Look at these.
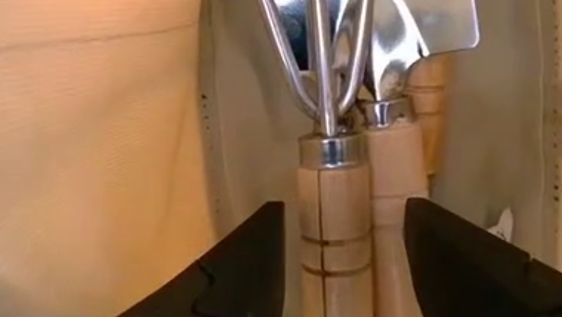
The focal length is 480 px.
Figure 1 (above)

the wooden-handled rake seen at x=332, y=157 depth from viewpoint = 0.10 metres
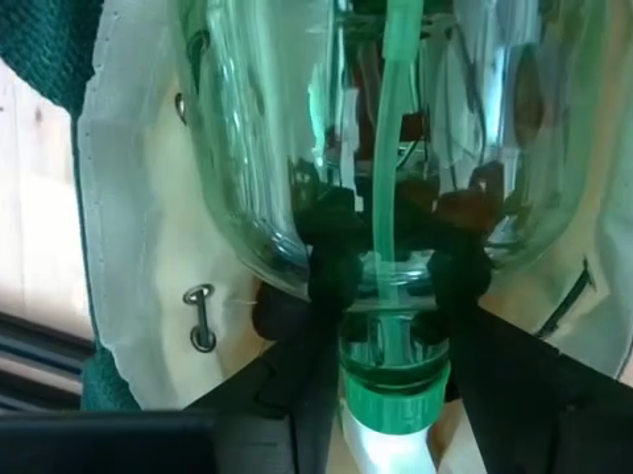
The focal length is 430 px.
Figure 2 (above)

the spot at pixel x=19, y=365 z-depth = 0.30 metres
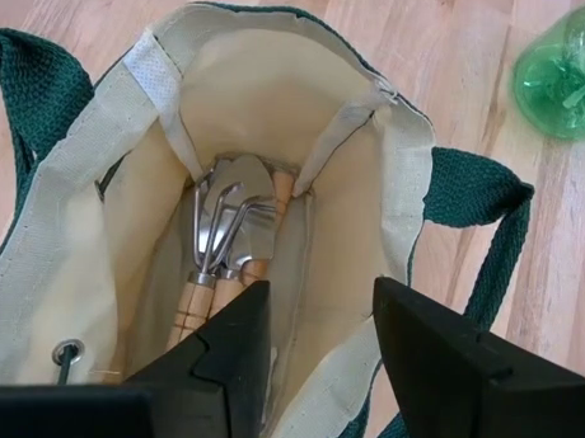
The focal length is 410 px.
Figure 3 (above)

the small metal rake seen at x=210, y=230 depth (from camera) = 0.23 metres
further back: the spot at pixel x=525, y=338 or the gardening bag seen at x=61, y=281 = the spot at pixel x=525, y=338
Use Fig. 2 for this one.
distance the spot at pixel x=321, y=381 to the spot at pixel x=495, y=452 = 0.04 metres
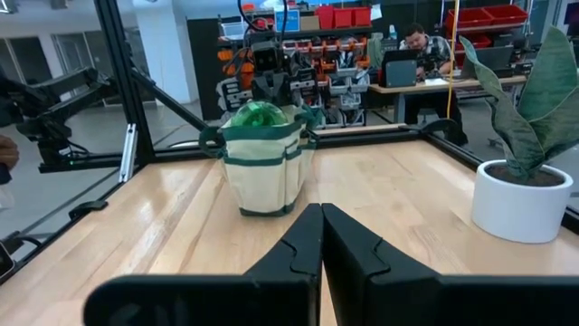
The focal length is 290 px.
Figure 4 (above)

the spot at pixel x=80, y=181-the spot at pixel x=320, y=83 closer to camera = the spot at pixel x=320, y=83
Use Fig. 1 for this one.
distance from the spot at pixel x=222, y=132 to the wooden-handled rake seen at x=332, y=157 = 0.04 metres
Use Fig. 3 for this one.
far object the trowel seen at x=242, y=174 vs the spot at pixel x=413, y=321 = the trowel seen at x=242, y=174
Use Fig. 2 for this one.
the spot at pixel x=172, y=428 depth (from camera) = 0.04 metres
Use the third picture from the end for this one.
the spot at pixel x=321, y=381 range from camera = 0.08 metres
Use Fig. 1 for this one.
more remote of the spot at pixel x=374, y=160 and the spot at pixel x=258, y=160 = the spot at pixel x=258, y=160
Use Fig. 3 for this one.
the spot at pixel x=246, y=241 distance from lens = 0.24 metres
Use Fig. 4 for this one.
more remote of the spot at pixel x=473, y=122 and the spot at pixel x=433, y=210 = the spot at pixel x=473, y=122
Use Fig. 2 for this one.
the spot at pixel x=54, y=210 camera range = 0.27 metres
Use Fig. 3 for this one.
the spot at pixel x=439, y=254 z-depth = 0.28 metres
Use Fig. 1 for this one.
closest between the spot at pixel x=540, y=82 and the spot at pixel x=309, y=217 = the spot at pixel x=309, y=217
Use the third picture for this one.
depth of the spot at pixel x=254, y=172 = 0.25 metres
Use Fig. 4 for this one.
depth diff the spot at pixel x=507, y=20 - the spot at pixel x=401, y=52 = 2.09 metres
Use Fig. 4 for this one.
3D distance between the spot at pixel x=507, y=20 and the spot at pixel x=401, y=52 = 3.41 metres
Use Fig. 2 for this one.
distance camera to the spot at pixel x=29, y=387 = 0.30 metres
